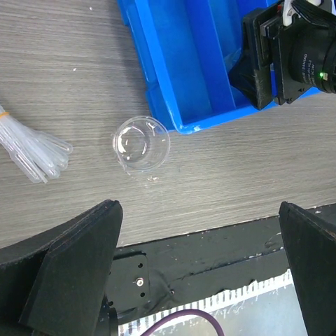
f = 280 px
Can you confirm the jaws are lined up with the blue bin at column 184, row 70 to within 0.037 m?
No
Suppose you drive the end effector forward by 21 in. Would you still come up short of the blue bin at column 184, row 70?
No
